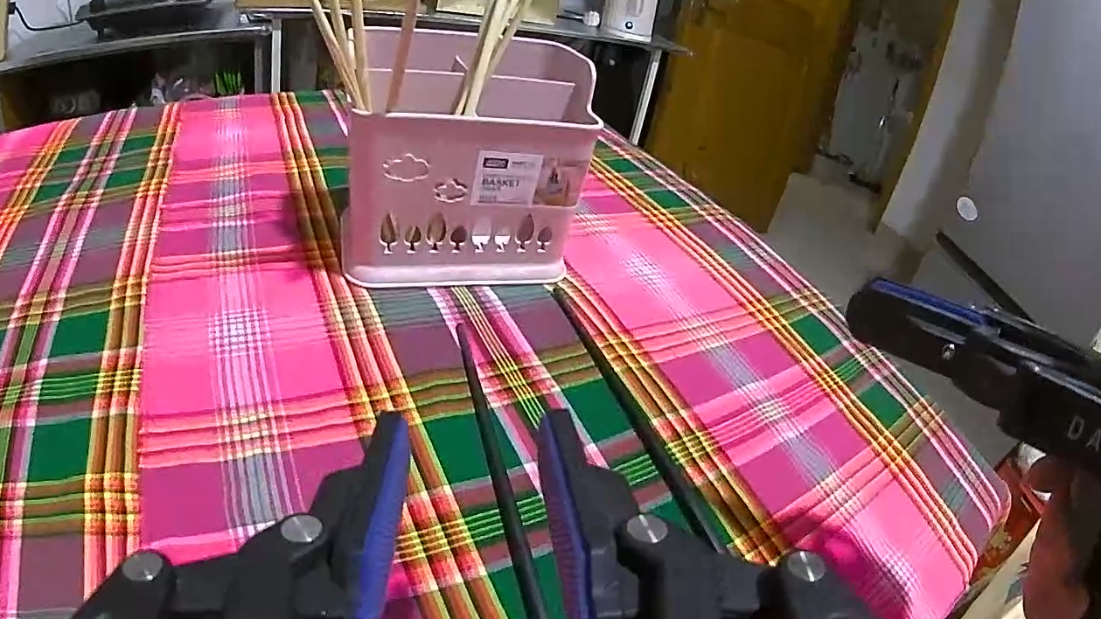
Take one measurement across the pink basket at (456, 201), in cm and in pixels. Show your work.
Real size ≈ 13.8 cm
Edges: (350, 156), (587, 169)
Size in pixels = sqrt((587 - 350)^2 + (169 - 156)^2) = 237 px
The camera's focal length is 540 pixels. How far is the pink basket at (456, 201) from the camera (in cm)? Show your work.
Depth = focal length * real size / size in pixels = 540 * 13.8 / 237 = 31.4 cm
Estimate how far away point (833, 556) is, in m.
0.201
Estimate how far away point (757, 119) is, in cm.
170.1
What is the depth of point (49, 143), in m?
0.434
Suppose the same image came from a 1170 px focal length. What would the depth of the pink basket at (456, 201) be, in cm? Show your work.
Depth = focal length * real size / size in pixels = 1170 * 13.8 / 237 = 68.1 cm
